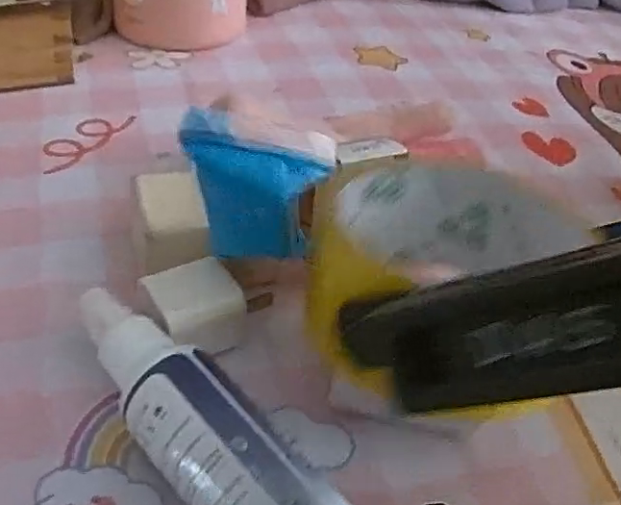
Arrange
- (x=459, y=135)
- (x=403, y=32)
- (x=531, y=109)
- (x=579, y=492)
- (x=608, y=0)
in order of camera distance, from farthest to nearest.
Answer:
(x=608, y=0) → (x=403, y=32) → (x=531, y=109) → (x=459, y=135) → (x=579, y=492)

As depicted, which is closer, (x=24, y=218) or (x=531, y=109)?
(x=24, y=218)

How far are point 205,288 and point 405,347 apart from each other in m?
0.109

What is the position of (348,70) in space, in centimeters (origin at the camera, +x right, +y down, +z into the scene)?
(2.5, -11.0, 42.8)

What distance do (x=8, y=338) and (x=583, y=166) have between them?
311mm

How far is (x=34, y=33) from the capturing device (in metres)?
0.353

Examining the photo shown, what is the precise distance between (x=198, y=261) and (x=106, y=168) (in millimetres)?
103

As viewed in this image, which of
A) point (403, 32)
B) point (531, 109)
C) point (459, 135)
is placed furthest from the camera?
point (403, 32)

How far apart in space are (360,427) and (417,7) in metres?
0.400

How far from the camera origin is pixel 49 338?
239 mm

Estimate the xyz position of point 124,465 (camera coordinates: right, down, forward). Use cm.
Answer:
(-5.5, 6.4, 20.5)

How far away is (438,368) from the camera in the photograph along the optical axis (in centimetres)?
13.6

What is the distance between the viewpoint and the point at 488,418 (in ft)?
0.778

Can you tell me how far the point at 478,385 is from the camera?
132mm

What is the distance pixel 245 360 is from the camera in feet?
0.798

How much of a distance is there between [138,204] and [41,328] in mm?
58

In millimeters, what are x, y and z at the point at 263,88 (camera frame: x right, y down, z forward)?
(-24, -92, 397)

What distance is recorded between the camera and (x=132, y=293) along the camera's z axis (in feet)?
0.853

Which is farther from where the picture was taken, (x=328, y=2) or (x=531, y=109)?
(x=328, y=2)

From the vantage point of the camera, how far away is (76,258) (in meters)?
0.271

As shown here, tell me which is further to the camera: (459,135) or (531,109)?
(531,109)

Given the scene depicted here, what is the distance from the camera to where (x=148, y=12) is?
1.340ft
